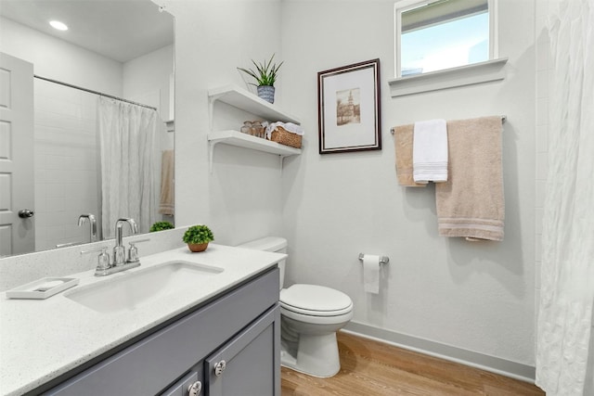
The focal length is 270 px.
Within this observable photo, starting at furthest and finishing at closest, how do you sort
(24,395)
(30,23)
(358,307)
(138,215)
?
(358,307) > (138,215) > (30,23) > (24,395)

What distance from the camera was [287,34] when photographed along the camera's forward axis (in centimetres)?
226

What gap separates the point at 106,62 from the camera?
1.10m

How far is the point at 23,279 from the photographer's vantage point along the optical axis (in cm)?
86

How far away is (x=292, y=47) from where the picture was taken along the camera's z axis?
7.32 ft

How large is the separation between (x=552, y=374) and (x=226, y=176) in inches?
71.4

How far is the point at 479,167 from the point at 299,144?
3.91 feet

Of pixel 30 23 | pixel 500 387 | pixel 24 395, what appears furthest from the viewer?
pixel 500 387

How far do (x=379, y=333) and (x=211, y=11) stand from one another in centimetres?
237

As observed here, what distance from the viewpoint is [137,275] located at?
39.6 inches

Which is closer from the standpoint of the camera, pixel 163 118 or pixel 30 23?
pixel 30 23

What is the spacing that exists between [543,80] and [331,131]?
1.23 meters

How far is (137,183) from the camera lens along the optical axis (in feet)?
4.00

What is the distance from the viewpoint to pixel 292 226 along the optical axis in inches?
88.7

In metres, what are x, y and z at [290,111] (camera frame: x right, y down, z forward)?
(-0.06, -0.72, 2.25)

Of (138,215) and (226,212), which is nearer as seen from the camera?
(138,215)

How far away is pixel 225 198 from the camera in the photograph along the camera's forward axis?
170 cm

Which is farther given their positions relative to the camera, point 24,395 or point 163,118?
point 163,118

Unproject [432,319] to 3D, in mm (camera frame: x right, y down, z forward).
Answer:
(892, 803, 1783)

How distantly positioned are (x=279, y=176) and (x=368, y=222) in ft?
2.66

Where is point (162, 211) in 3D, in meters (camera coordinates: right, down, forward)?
(-0.65, 0.07, 1.32)

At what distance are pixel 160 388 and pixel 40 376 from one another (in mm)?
281

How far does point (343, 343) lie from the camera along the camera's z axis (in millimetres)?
1909
